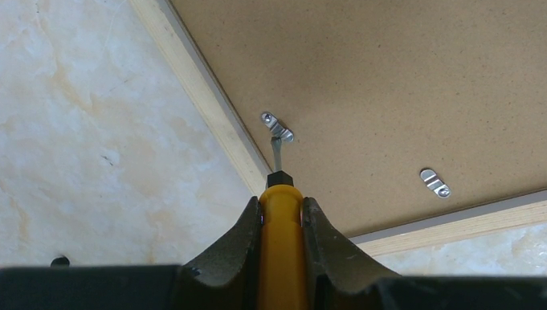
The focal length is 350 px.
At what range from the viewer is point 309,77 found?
18.3 cm

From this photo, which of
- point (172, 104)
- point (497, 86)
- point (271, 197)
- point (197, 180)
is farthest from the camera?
point (197, 180)

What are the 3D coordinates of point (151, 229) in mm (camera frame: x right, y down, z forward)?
(-101, 61, 289)

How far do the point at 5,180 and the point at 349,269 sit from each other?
1.117ft

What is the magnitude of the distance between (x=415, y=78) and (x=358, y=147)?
0.156 ft

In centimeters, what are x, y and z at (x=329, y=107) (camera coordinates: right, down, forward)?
(3.1, -2.6, 18.8)

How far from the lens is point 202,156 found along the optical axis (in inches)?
9.39

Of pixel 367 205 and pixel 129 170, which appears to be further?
pixel 129 170

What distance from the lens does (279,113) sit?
0.649 ft

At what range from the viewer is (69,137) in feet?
0.861

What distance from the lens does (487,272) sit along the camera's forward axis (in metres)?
0.223

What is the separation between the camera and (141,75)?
0.221m

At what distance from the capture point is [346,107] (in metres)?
0.186

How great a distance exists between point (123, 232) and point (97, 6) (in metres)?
0.181

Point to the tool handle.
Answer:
(283,274)

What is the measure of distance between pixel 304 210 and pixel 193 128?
0.129 meters

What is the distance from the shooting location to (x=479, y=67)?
0.523 ft

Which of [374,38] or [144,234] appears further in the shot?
[144,234]
